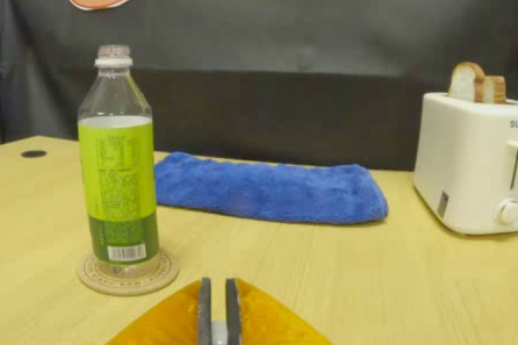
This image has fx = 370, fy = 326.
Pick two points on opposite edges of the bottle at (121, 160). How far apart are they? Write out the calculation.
True size: about 5.4 cm
Opposite edges: (81, 163), (152, 159)
Size in pixels = sqrt((152 - 81)^2 + (163 - 159)^2) = 71 px
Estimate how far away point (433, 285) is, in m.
0.256
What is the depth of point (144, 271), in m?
0.284
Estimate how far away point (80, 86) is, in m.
0.858
